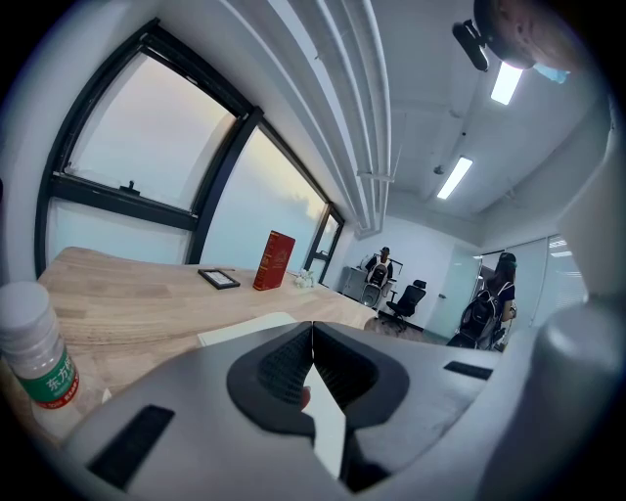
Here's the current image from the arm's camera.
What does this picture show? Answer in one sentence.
A fisheye view over a gripper shows a wooden table by large windows with a few items on it, and people wearing backpacks in a white room.
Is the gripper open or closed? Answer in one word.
Closed
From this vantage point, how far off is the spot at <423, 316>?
Estimated at 2.75 m.
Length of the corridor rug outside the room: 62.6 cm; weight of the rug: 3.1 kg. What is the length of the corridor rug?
The corridor rug is 62.6 cm long.
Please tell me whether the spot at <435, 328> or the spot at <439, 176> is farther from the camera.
It's the spot at <435, 328>.
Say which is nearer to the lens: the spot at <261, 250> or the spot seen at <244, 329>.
the spot seen at <244, 329>
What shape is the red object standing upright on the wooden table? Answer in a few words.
Rectangular, like a book
